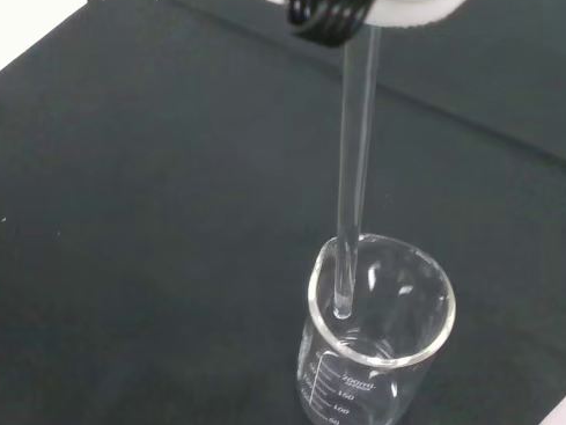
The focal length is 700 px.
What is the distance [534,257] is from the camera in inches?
18.30

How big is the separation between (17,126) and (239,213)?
17.1cm

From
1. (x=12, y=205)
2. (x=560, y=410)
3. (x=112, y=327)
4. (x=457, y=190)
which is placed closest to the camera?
(x=560, y=410)

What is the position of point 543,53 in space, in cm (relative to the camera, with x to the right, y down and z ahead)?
(21.7, -13.3, 59.2)

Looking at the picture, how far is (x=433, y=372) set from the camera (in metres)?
0.411

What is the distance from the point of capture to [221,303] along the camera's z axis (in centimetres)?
42.7

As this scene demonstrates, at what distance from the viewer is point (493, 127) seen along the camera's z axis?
0.535m

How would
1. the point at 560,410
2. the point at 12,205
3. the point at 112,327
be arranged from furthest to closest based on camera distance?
the point at 12,205 → the point at 112,327 → the point at 560,410

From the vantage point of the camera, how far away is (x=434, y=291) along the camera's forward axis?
1.115ft

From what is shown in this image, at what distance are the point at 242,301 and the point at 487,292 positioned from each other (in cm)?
15.4

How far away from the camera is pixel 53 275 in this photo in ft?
1.411

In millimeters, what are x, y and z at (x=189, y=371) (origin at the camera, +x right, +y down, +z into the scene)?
(-53, 89, 399)

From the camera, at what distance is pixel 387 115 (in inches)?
21.06

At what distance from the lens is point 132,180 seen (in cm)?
47.9

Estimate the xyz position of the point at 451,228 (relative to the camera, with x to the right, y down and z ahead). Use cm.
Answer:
(11.3, 1.1, 47.4)

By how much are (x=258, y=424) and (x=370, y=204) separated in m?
0.171

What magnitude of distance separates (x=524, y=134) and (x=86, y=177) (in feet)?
1.052

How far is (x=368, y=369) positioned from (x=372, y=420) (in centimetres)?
6.3

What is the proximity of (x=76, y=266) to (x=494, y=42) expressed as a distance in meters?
0.387

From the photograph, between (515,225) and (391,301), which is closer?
(391,301)

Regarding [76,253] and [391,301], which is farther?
[76,253]

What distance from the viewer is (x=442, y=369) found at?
1.351 ft

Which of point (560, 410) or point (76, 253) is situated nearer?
point (560, 410)
